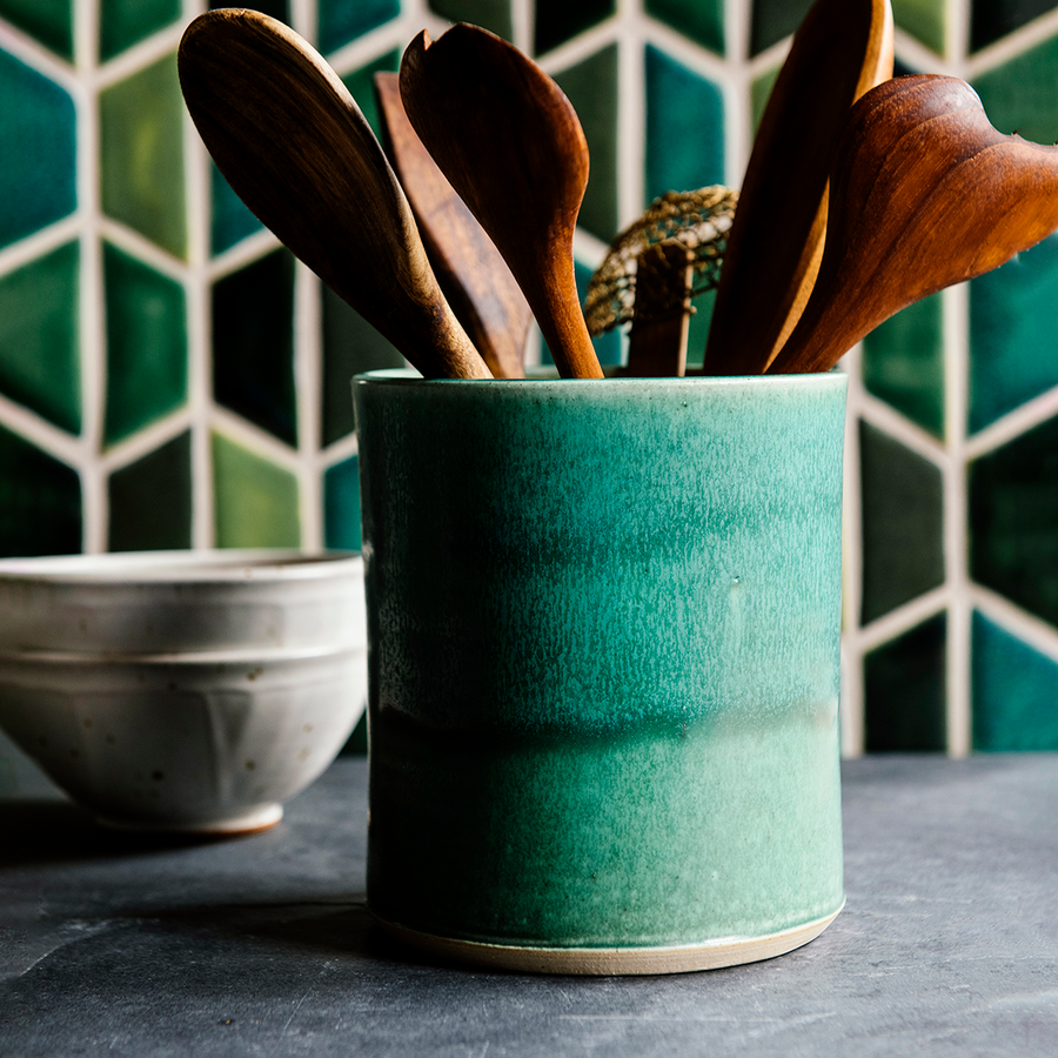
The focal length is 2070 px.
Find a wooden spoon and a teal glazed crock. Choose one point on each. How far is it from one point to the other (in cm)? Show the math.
Wooden spoon: at (316, 178), depth ≈ 57.7 cm
Teal glazed crock: at (602, 668), depth ≈ 57.7 cm
Offset across the image ≈ 15.8 cm
Depth offset = 57.7 − 57.7 = 0.0 cm
Total distance = √(offset across the image² + depth offset²) = √(15.8² + 0.0²) = 15.8 cm
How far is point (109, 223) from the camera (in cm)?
85.0
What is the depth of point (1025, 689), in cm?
85.8
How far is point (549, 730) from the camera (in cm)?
58.0
